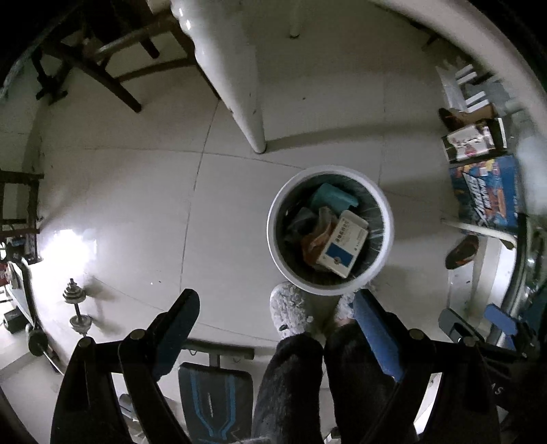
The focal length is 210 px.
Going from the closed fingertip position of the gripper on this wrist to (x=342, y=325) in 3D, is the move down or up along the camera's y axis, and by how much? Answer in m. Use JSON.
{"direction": "down", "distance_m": 0.255}

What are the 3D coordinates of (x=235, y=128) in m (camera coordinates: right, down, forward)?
(-0.137, -0.348, 0.639)

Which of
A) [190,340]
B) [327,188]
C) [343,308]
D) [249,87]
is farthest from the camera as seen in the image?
[190,340]

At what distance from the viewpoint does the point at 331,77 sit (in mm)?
615

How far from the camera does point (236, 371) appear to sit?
0.643 m

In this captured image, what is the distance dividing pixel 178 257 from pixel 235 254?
0.209 meters

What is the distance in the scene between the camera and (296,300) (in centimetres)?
60.5

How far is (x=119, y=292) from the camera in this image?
2.275 feet

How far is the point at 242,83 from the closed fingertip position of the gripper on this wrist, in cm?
26.7

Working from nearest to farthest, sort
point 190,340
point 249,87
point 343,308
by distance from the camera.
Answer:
point 249,87, point 343,308, point 190,340

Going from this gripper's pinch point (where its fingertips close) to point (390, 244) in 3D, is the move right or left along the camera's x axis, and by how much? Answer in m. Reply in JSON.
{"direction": "right", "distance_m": 0.231}

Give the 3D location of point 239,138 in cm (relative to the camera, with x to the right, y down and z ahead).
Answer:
(-12.4, -30.9, 64.1)

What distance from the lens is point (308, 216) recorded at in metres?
0.491

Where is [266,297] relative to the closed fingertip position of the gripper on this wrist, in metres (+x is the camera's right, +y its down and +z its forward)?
(-0.034, 0.183, 0.542)

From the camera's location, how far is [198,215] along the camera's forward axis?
2.167 ft

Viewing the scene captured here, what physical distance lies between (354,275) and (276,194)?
353mm

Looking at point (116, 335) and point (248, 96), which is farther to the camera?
point (116, 335)

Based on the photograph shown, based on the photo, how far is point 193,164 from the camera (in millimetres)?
650

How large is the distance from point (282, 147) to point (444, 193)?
2.173 ft

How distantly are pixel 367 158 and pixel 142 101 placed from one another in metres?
0.934

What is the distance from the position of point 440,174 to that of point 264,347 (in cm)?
96.2

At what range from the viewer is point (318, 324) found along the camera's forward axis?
64.7cm

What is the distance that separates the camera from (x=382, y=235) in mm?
401

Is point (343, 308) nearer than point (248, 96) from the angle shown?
No

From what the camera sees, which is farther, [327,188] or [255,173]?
[255,173]

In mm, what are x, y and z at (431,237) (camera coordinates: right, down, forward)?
(593, 22, 646)

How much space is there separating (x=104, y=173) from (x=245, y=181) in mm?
655
